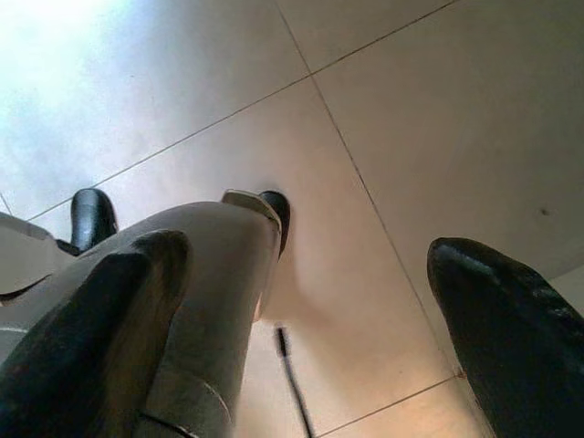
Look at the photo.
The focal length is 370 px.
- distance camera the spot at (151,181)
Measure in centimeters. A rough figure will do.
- 62 cm, roughly.
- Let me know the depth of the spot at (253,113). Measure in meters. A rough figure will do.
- The spot at (253,113) sits about 0.61 m away.
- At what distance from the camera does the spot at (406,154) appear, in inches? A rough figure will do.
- It's about 24 in away.
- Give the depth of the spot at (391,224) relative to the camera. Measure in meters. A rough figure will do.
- Approximately 0.62 m.
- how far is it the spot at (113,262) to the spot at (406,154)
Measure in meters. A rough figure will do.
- Around 0.60 m.
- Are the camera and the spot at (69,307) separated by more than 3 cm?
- Yes
